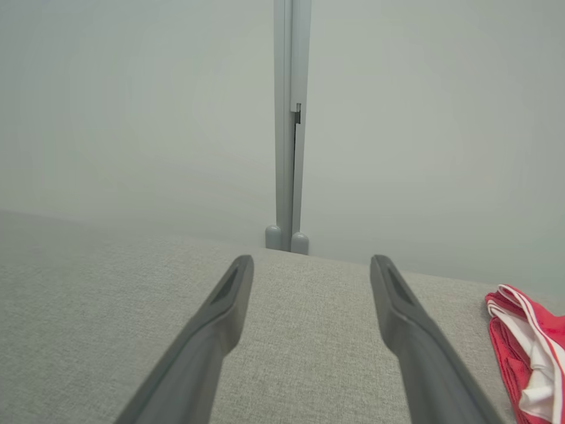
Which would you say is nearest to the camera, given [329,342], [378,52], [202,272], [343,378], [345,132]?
[343,378]

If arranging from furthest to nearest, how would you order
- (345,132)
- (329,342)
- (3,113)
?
1. (3,113)
2. (345,132)
3. (329,342)

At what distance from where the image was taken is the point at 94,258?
0.321m

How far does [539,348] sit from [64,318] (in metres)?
0.356

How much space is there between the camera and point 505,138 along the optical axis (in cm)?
45.1

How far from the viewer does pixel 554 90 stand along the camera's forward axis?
40.5 cm

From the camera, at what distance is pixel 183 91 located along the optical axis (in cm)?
60.5

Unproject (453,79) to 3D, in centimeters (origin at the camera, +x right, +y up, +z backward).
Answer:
(26.7, 20.7, -44.6)

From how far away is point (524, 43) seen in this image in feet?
1.308

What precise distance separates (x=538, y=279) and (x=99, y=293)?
0.718 metres

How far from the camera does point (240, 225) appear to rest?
2.292 feet

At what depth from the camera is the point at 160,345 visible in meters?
0.209

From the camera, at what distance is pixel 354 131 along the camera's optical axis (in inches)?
20.71

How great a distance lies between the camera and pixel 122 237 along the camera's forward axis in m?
0.378

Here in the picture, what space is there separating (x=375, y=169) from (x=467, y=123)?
0.165 meters

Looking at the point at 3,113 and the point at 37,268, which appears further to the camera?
the point at 3,113

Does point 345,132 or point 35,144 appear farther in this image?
point 35,144

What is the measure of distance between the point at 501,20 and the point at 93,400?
61.8 centimetres

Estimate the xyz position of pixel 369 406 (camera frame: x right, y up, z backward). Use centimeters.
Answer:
(5.4, -12.1, -16.7)

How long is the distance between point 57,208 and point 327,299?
2.925ft

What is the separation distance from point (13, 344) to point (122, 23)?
0.595 metres

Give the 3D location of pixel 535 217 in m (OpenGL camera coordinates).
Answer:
(0.453, -0.008, -0.479)

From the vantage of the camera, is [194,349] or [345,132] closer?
[194,349]
